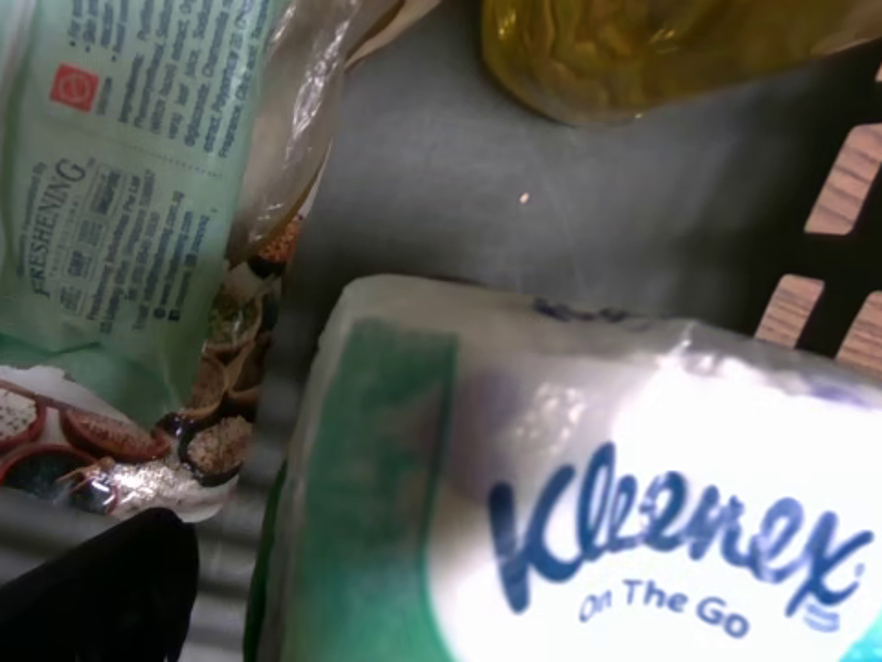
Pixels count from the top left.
How far is the fingertip position from the bottle at column 594, row 57? -> 0.09 meters
teleop check: sideways distance from claw to the pale green packet at column 63, row 109? -> 0.05 meters to the left
